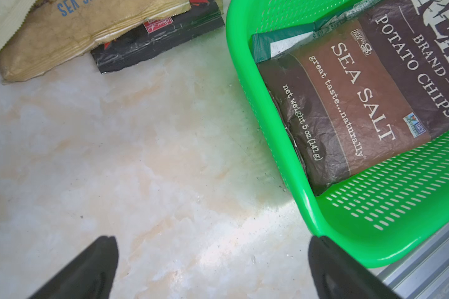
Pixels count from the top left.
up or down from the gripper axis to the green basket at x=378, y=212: down
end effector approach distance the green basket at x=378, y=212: 85 mm
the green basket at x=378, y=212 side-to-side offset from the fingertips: right 171 mm
